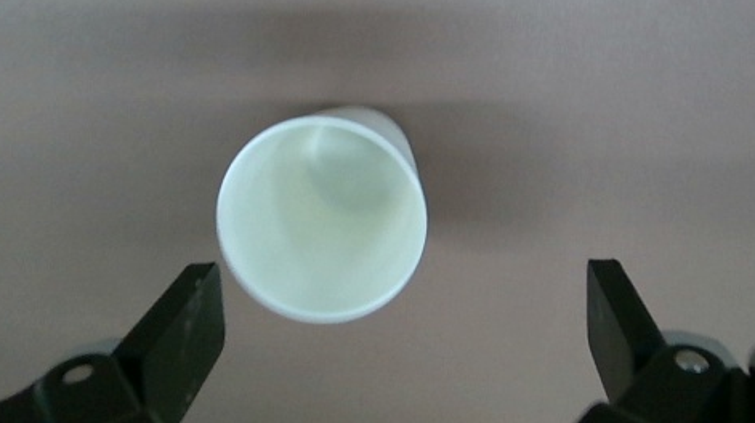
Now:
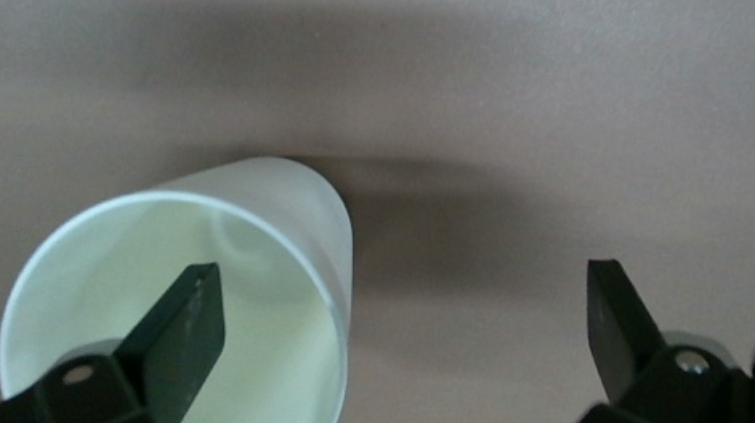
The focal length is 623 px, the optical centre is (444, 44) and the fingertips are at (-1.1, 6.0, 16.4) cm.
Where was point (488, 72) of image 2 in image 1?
[499, 35]
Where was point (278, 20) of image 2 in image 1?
[346, 11]
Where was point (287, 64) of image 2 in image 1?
[356, 42]
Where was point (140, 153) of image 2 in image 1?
[256, 109]
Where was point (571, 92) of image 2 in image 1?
[560, 44]
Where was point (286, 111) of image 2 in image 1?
[358, 74]
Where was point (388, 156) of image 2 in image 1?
[433, 100]
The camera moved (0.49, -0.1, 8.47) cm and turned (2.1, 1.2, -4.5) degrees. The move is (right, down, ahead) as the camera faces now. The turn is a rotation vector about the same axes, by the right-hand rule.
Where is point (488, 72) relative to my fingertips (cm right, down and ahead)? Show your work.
Match in image 1: (499, 35)
Lens distortion: small
Corrected for the turn = (499, 35) rotated by (-2.1, -1.2, 4.5) degrees = (486, 62)
Shift in y = 62 - 72 = -10 px
Pixels from centre = 62 - 44 = 18 px
Depth = (focal length * move down - pixels from centre * move ahead) / shift = (623 * (-0.1) - 18 * 8.47) / (-10) = (-62.3 - 152.46) / (-10) = -214.76 / (-10) = 21.5 cm
Right of the camera = (x - centre x) * depth / focal length = (488 - 444) * 21.5 / 623 = 1.5 cm
Down from the camera = (y - centre y) * depth / focal length = (72 - 44) * 21.5 / 623 = 1.0 cm
From the fingertips = (right, down, depth) - fingertips = (1.5, 1.0, 21.5) - (-1.1, 6.0, 16.4) = (2.6, -5.0, 5.1) cm
Is that point where the fingertips would close? no
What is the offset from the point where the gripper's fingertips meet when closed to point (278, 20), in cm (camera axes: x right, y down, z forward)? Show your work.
Match in image 1: (346, 11)
Lens distortion: small
Corrected for the turn = (346, 11) rotated by (-2.1, -1.2, 4.5) degrees = (335, 26)
Shift in x = 335 - 278 = 57 px
Pixels from centre = 335 - 444 = -109 px
Depth = (focal length * move right - pixels from centre * move ahead) / shift = (623 * 0.49 - (-109) * 8.47) / 57 = (305.27 - (-923.23)) / 57 = 1228.5 / 57 = 21.6 cm
Right of the camera = (x - centre x) * depth / focal length = (278 - 444) * 21.6 / 623 = -5.8 cm
Down from the camera = (y - centre y) * depth / focal length = (20 - 44) * 21.6 / 623 = -0.8 cm
From the fingertips = (right, down, depth) - fingertips = (-5.8, -0.8, 21.6) - (-1.1, 6.0, 16.4) = (-4.7, -6.8, 5.2) cm
Is that point where the fingertips would close? no
